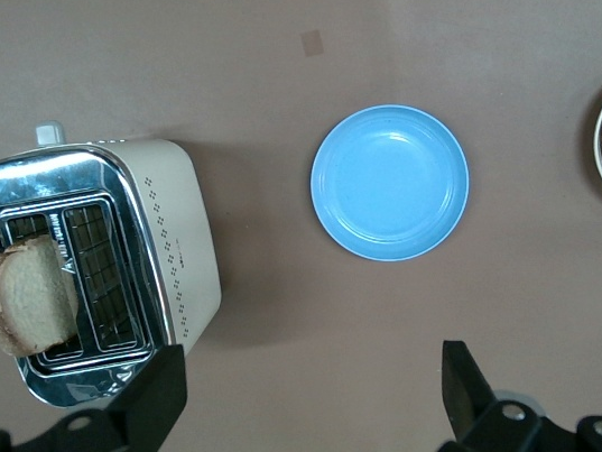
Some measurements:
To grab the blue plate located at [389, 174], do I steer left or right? Pretty sure it's right.
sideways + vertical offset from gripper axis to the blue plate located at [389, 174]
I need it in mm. It's 68 mm to the right and 44 mm up in the gripper's frame.
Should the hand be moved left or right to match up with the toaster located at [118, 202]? My answer: left.
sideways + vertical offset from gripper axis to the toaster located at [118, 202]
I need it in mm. The sideways and vertical offset from the gripper's axis to the toaster located at [118, 202] is 193 mm to the left and 29 mm up.
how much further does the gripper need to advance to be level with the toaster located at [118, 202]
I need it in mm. The toaster located at [118, 202]: 226 mm.
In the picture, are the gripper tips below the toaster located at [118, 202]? Yes.
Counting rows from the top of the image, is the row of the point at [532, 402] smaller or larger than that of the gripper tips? The row number is larger for the point at [532, 402].
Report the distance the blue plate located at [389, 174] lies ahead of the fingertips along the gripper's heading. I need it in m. Approximately 0.401 m.
